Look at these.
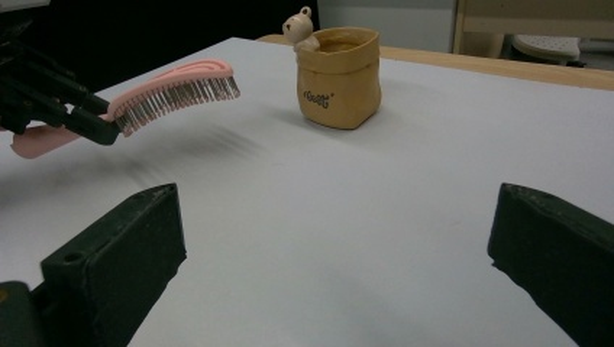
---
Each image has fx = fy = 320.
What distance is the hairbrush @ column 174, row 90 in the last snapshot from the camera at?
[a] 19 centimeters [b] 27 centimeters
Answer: [b]
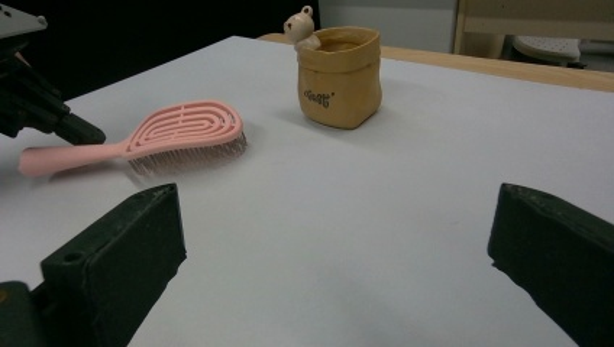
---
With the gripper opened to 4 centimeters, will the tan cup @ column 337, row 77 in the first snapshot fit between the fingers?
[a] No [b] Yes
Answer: [a]
